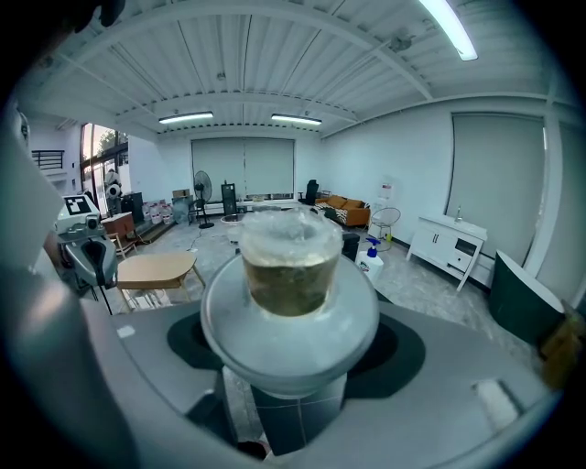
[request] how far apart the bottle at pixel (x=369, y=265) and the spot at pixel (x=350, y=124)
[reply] About 4.31 m apart.
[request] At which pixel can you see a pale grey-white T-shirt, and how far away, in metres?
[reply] I don't see the pale grey-white T-shirt anywhere in the frame.
